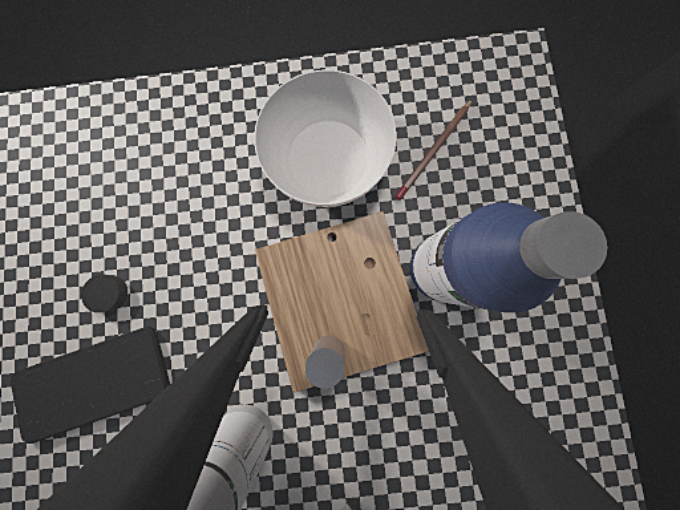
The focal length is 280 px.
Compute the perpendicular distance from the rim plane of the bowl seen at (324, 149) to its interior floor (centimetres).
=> 4.5
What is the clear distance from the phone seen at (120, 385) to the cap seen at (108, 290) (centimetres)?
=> 2.7
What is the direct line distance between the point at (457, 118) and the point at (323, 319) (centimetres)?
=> 25.2
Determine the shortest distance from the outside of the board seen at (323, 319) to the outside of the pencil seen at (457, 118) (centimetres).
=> 2.2
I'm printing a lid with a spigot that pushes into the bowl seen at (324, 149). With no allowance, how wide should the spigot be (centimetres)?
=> 12.6
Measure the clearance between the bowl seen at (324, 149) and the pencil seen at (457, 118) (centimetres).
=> 3.0
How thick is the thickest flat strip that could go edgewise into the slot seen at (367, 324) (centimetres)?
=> 1.1
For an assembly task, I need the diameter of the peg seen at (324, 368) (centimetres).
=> 3.0
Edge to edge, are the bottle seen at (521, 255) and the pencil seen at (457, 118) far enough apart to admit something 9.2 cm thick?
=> no
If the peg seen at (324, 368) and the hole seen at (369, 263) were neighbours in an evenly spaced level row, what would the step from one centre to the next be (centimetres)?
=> 9.4
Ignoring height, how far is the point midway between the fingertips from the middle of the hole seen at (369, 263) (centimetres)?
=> 4.4
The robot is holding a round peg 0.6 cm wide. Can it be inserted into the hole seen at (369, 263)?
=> yes
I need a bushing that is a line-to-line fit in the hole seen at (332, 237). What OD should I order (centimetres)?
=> 1.0
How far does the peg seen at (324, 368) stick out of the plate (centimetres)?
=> 5.5
